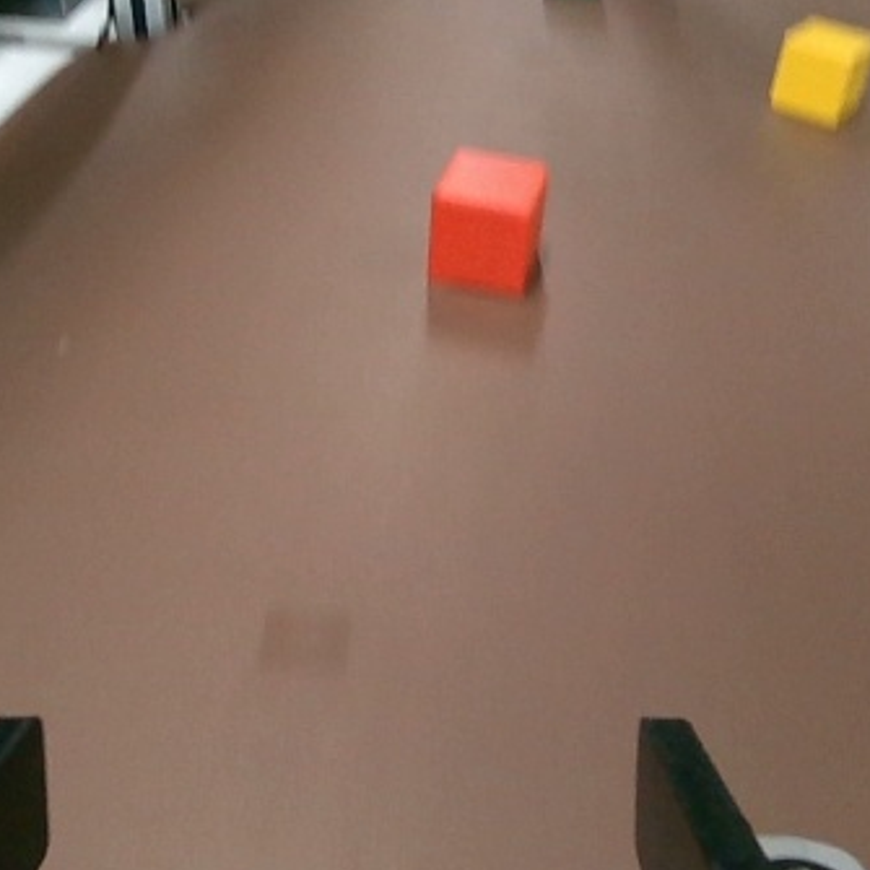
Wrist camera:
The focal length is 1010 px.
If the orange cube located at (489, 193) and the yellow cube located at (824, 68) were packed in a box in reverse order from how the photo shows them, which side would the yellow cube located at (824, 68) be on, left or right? left
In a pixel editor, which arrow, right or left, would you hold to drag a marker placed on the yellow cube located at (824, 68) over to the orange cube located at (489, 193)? left
